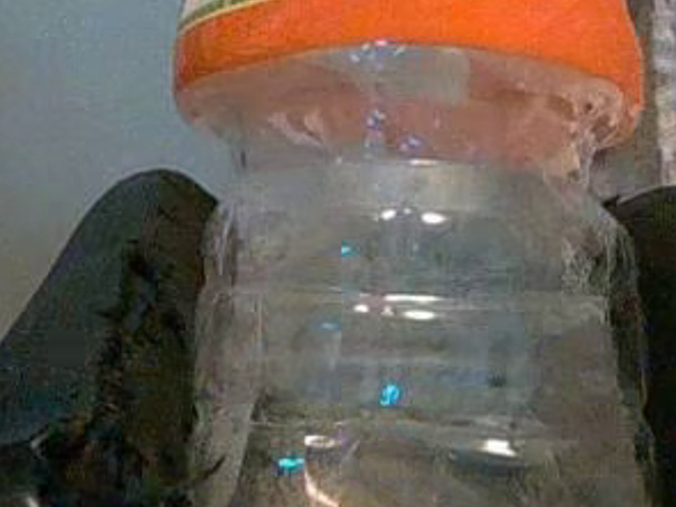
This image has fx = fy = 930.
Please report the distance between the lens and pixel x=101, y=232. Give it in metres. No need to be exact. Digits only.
0.08
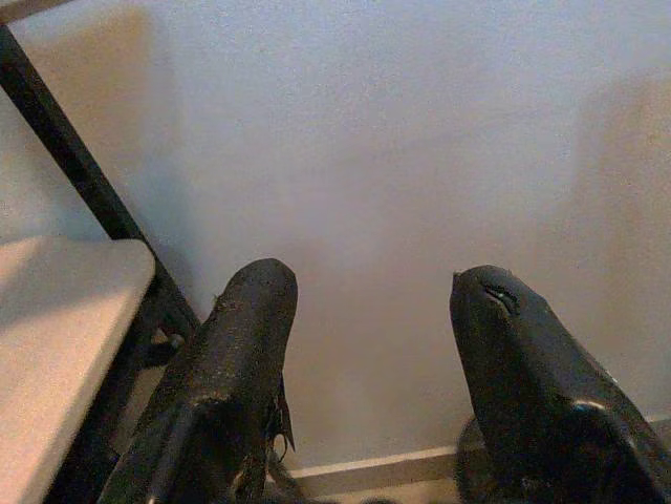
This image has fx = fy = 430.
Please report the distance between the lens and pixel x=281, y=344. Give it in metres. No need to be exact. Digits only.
0.08
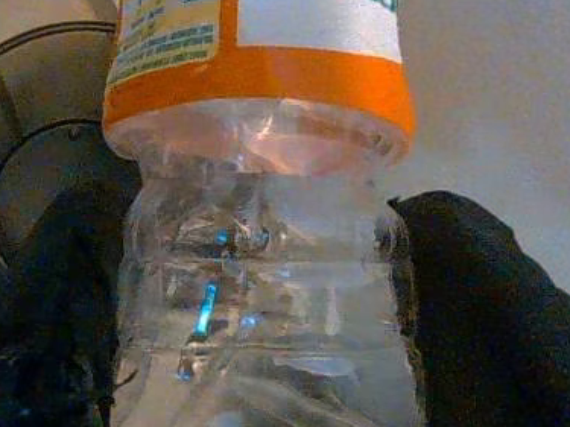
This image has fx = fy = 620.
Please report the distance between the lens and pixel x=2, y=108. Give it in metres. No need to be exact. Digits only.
0.53
